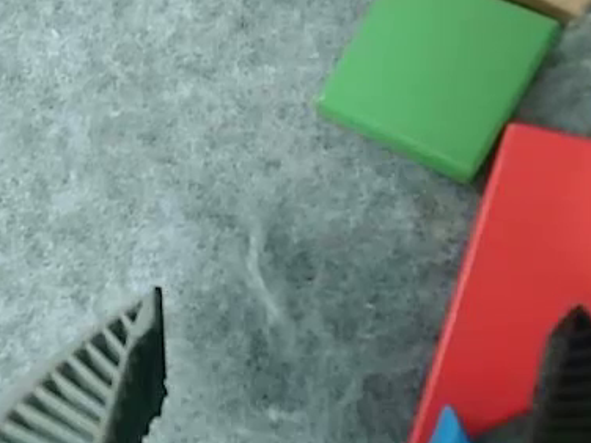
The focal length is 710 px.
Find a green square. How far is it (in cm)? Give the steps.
Location: (439, 65)
Endpoints: (361, 28), (514, 104)
Size in pixels = sqrt((514 - 361)**2 + (104 - 28)**2) = 171 px
Physical size ~ 3.4 cm
Depth = focal length * physical size / size in pixels = 710 * 3.4 / 171 = 14.1 cm
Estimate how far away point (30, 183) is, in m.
0.170
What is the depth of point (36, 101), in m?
0.174
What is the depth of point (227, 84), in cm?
16.2
